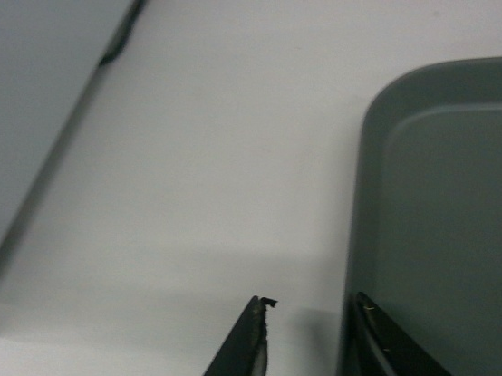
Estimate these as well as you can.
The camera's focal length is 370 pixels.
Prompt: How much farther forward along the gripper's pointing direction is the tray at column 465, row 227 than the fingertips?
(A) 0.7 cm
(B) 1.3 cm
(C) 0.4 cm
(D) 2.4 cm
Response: (D) 2.4 cm

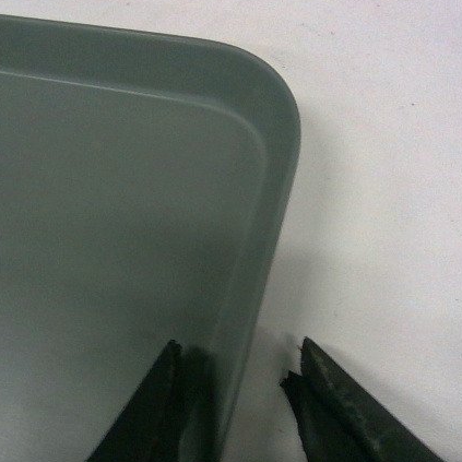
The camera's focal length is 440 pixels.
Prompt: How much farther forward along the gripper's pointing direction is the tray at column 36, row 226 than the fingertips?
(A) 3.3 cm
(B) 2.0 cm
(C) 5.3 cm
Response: (A) 3.3 cm

